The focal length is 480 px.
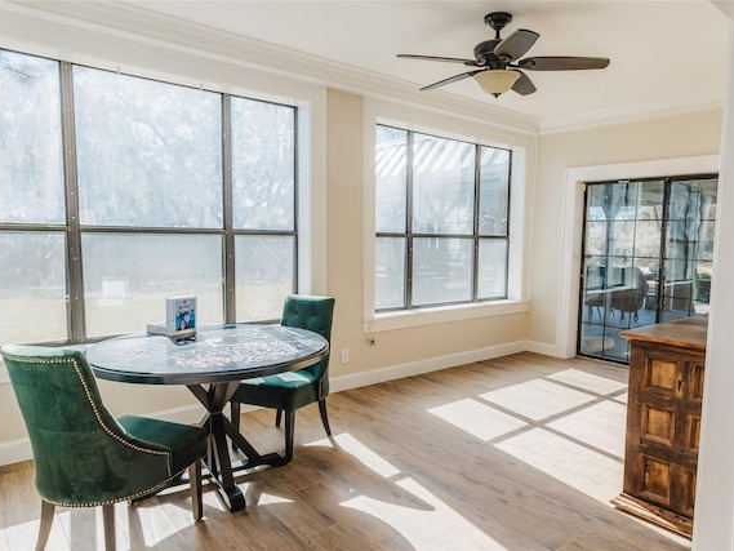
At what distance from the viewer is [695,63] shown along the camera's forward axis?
3.57m

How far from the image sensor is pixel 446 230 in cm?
523

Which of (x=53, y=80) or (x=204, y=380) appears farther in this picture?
(x=53, y=80)

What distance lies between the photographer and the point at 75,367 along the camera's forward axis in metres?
1.73

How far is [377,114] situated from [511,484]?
10.3 ft

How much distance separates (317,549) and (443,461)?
3.53 ft

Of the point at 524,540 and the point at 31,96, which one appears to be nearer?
the point at 524,540

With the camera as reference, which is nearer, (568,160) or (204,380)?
(204,380)

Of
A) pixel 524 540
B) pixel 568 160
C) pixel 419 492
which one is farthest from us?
pixel 568 160

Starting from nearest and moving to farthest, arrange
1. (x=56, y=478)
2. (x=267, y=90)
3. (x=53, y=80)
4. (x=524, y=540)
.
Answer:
(x=56, y=478) < (x=524, y=540) < (x=53, y=80) < (x=267, y=90)

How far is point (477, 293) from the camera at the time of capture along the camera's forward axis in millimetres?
5574

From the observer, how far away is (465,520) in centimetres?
233

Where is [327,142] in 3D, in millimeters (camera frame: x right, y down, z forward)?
(-327, -1096, 3976)

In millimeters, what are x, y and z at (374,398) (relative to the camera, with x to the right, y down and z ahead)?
(68, 1037, 4070)

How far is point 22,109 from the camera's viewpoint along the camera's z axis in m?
2.97

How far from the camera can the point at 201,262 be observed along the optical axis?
365 centimetres

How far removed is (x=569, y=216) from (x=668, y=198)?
97cm

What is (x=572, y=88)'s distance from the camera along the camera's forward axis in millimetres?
4230

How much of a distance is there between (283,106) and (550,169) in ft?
10.5

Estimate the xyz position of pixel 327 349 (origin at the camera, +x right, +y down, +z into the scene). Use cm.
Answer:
(-22, 40, 261)

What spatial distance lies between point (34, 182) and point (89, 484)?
2060mm

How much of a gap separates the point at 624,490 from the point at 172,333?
2.61 meters

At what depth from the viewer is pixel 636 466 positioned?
2.41 meters
